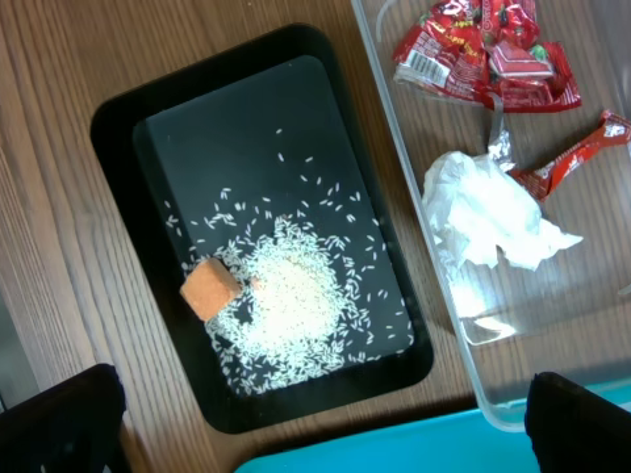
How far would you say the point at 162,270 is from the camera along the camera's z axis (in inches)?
13.44

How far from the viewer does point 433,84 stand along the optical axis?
30.8 cm

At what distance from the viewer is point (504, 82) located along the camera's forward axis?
0.28m

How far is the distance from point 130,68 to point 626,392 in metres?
0.46

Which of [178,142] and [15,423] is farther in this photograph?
[178,142]

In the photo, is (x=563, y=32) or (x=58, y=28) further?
(x=58, y=28)

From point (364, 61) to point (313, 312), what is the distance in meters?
0.20

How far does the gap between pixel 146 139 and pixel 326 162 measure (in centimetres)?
14.6

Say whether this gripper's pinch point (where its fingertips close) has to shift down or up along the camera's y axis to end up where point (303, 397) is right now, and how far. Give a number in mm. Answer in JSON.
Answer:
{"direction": "down", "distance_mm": 99}

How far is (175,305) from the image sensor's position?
34.2cm

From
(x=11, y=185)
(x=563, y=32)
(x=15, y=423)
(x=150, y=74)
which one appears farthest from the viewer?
(x=11, y=185)

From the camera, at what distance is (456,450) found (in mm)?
353

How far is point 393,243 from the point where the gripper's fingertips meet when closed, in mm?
247

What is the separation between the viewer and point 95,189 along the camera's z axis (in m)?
0.36

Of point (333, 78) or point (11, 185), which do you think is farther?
point (11, 185)

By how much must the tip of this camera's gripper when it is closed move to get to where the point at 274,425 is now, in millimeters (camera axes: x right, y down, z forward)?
(-38, 130, 276)

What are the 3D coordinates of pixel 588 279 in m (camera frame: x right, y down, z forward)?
(0.212, 0.033, 0.324)

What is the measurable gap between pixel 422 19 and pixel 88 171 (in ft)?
0.94

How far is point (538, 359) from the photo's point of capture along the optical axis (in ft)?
1.11

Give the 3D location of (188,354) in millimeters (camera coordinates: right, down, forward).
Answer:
(-101, 94, 342)

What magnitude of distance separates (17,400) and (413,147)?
1509mm

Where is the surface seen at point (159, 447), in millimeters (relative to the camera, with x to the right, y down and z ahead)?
(-141, 191, 388)

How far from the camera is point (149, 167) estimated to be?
34.8 centimetres

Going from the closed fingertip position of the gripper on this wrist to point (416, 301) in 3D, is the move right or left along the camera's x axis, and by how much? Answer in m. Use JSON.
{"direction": "right", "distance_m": 0.078}

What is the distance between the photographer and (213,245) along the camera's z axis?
35.1 cm

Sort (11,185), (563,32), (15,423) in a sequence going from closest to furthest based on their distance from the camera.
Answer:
(15,423)
(563,32)
(11,185)

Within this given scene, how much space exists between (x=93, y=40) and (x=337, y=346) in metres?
0.31
